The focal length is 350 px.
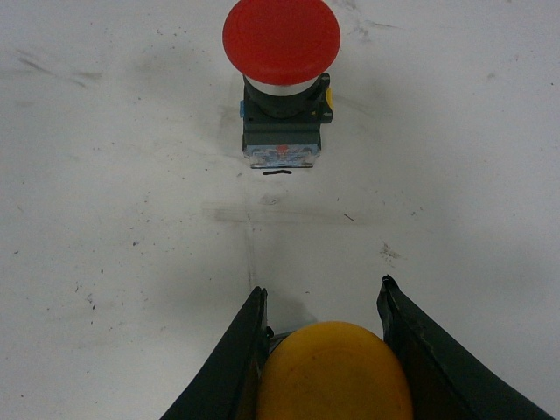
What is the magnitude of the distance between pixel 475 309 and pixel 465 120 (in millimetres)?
100

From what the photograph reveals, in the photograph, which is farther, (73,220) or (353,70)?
(353,70)

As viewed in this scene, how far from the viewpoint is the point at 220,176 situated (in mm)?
176

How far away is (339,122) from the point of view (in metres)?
0.186

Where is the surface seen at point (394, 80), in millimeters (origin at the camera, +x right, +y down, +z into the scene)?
(64, -76, 195)

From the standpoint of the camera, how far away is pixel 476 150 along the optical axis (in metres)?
0.182

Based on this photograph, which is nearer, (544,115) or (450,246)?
(450,246)

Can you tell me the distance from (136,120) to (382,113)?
13.2cm

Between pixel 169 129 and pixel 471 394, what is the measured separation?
171 millimetres

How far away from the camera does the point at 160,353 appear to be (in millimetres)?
151

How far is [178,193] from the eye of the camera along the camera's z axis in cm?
17.3

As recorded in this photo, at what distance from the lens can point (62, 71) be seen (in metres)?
0.194

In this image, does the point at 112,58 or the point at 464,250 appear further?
the point at 112,58

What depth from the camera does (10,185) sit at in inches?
6.81

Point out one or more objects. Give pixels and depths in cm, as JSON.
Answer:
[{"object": "red-capped switch", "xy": [280, 82], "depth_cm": 11.0}, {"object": "yellow button", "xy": [332, 371], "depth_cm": 7.4}]

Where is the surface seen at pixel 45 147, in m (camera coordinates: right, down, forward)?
(-0.122, -0.035, 0.179)

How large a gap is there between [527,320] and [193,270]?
15.4cm

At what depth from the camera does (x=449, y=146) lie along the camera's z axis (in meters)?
0.182
